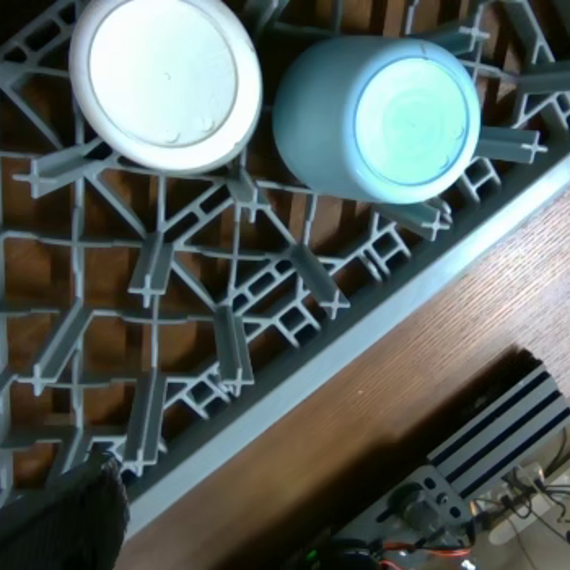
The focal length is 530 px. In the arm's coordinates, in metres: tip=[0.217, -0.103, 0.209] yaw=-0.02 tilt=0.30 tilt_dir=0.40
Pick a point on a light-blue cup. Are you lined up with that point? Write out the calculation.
Light-blue cup: at (377, 106)
Where the gripper would land: (250, 246)
Offset right in the image: about 0.039 m
Offset up in the image: about 0.068 m
Image right, in the arm's axes = (cos(yaw), sin(yaw)) = (cos(-0.02), sin(-0.02)) = (1.000, -0.020)
Image up, in the arm's axes = (-sin(yaw), cos(yaw)) = (0.020, 1.000)
Move = offset right * image right + offset up * image up = 0.039 * (1.000, -0.020) + 0.068 * (0.020, 1.000) = (0.040, 0.067) m
Target = tip + move = (0.217, -0.103) + (0.040, 0.067) = (0.257, -0.036) m
Length of the move = sqrt(0.040^2 + 0.067^2) = 0.078 m
Lined up (within 0.02 m)? 0.078 >= 0.02, so no
